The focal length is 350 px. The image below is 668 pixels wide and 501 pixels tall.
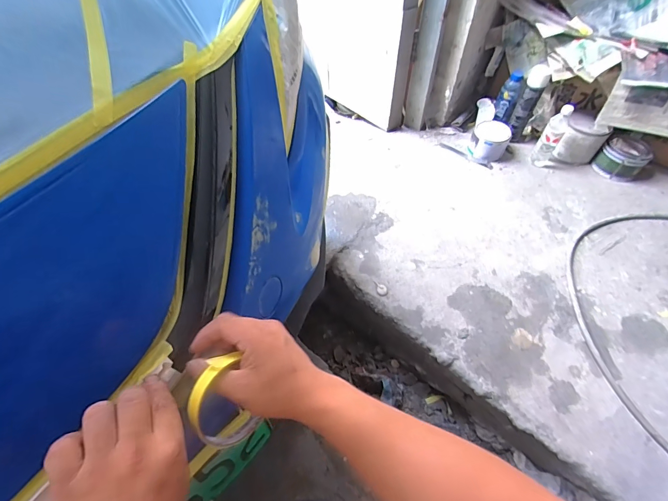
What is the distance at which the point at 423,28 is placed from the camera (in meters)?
1.229

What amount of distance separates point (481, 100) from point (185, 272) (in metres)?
1.480

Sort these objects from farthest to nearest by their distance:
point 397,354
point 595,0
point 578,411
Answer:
point 595,0, point 397,354, point 578,411

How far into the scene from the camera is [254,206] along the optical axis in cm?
40.3

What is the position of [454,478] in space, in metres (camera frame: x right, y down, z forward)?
(0.094, 0.177, 0.276)

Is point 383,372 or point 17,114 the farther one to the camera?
point 383,372

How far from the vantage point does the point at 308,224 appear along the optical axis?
0.516 metres

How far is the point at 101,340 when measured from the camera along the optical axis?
0.291 metres

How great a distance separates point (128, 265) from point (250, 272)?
5.02 inches

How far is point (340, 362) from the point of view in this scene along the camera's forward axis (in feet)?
3.483

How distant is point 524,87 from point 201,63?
4.264 feet

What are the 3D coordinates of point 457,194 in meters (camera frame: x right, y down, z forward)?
(0.434, -0.195, 1.239)

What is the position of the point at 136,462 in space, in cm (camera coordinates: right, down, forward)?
(-13.4, 14.4, 24.0)

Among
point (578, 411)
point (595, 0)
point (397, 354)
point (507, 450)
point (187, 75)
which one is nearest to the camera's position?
point (187, 75)

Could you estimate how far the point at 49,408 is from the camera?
267mm

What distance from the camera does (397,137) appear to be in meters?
1.476

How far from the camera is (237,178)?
0.400 metres

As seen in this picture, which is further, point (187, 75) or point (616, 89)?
point (616, 89)

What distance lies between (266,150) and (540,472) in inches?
38.03

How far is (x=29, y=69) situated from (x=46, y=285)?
6.41 inches

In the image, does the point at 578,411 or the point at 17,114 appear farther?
the point at 578,411

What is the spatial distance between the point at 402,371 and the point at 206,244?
0.847 m

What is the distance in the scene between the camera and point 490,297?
100.4 centimetres
